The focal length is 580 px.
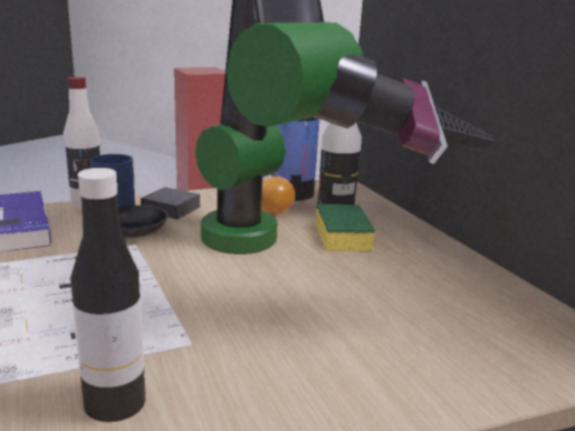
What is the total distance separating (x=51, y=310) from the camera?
2.280 ft

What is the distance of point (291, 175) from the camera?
1107mm

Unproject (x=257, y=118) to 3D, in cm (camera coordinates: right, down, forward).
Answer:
(-3.0, -9.4, 56.4)

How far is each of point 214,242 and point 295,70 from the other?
1.359ft

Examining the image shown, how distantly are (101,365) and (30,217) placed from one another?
0.497m

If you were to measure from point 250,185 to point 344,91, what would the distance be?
33.5cm

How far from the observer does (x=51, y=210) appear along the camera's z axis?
101.6 cm

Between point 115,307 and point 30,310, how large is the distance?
0.902 ft

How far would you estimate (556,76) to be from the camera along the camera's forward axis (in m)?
0.770

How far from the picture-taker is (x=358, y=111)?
57.5 cm

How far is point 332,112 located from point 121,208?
52.1 cm

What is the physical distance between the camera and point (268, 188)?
102.0 centimetres

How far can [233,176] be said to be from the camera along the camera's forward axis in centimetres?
83.3

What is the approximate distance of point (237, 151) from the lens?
816 millimetres

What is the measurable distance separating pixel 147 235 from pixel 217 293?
22.1 centimetres

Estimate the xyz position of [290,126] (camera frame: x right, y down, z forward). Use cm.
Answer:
(0.6, -16.4, 107.5)

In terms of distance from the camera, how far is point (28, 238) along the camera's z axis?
0.857 meters

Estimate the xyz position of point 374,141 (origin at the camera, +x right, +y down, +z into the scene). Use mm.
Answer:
(174, -149, 1182)
